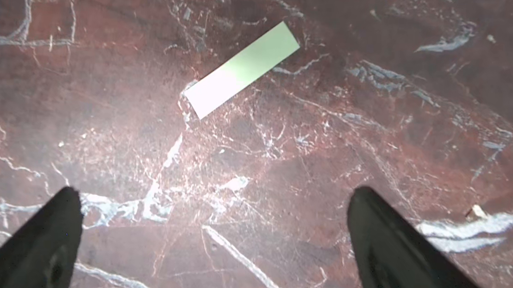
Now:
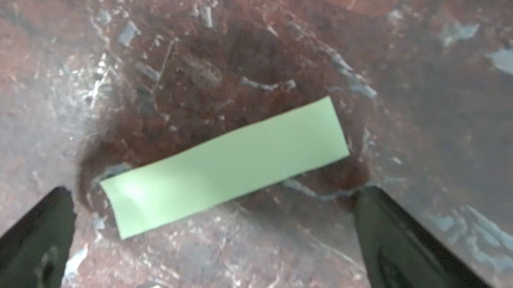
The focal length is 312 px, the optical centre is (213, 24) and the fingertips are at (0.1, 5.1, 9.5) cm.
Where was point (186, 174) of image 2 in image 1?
[224, 76]
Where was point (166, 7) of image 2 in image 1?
out of view
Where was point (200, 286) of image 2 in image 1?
[245, 143]
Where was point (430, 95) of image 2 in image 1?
[327, 10]
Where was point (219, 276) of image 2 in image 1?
[254, 133]
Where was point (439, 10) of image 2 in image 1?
out of view
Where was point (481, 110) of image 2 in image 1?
[351, 11]
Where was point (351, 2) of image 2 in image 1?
out of view
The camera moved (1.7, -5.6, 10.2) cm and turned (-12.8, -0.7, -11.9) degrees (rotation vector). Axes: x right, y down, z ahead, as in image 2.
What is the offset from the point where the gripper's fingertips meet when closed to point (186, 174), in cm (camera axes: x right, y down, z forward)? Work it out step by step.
Match in image 1: (224, 76)
Lens distortion: small
Without the rotation = (224, 76) rotated by (12.8, 0.7, 11.9) degrees = (224, 8)
Parallax in y = 8 − 174 = -166 px
Pixels from centre = 8 − 24 = -16 px
Depth = (focal length × move down − pixels from centre × move ahead) ÷ parallax = (312 × (-5.6) − (-16) × 10.2) ÷ (-166) = (-1747.2 − (-163.2)) ÷ (-166) = -1584 ÷ (-166) = 9.5 cm
Right of the camera ≈ -0.8 cm
Down from the camera ≈ 4.3 cm
From the fingertips = (right, down, depth) − fingertips = (-0.8, 4.3, 9.5) − (0.1, 5.1, 9.5) = (-0.9, -0.8, 0.0) cm
Between the fingers? yes
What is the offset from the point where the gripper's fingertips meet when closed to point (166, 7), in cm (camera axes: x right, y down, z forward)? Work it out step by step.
Match in image 1: out of view, so can't triangulate
Depth by eye ≈ 8.9 cm
Right of the camera = (x − centre x) × depth ÷ focal length = (166 − 213) × 8.9 ÷ 312 = -1.3 cm
Down from the camera = (y − centre y) × depth ÷ focal length = (7 − 24) × 8.9 ÷ 312 = -0.5 cm
From the fingertips = (right, down, depth) − fingertips = (-1.3, -0.5, 8.9) − (0.1, 5.1, 9.5) = (-1.4, -5.6, -0.6) cm
Between the fingers? no
